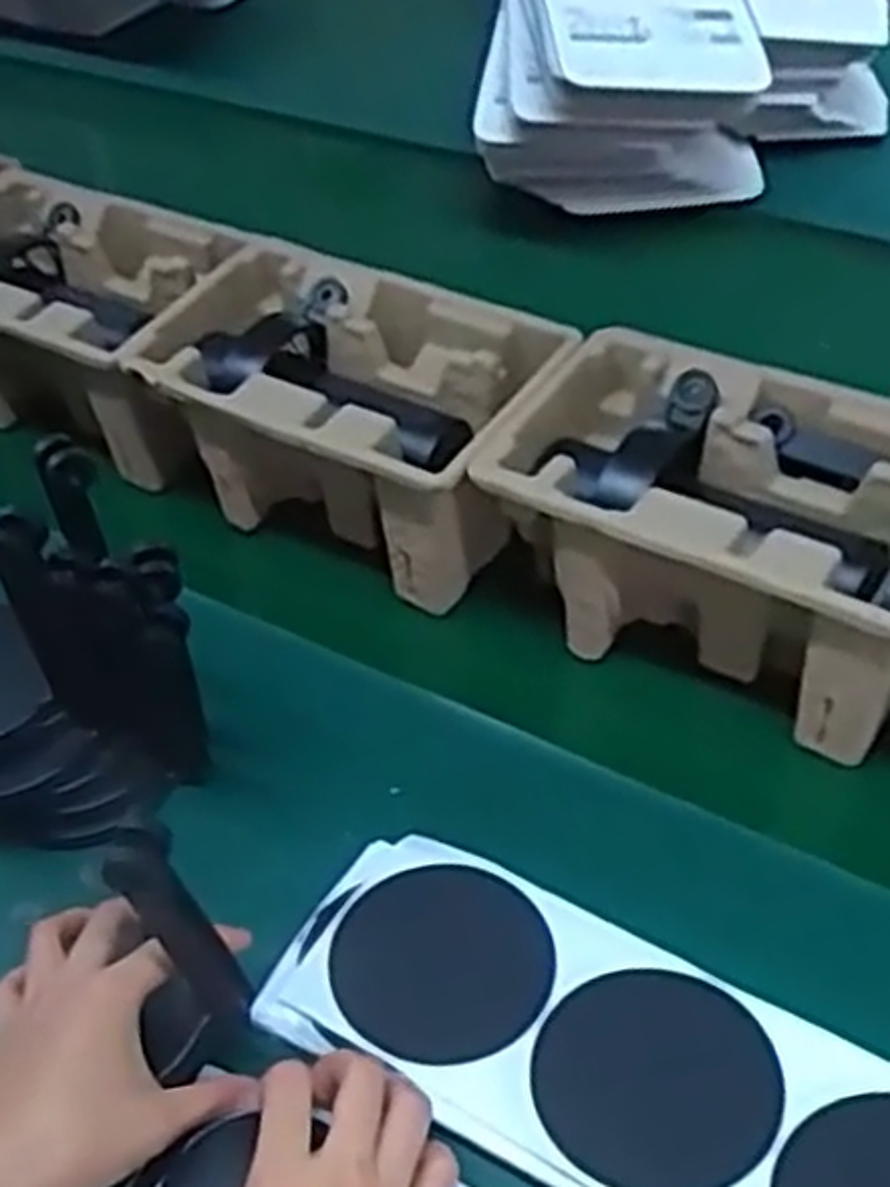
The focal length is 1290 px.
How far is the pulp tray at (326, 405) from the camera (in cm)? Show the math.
Edges: (137, 373), (489, 498)
Real size: about 21.5 cm
Apparent size = sqrt((489 - 137)^2 + (498 - 373)^2) = 374 px
Depth = focal length * real size / apparent size = 1290 * 21.5 / 374 = 74.2 cm
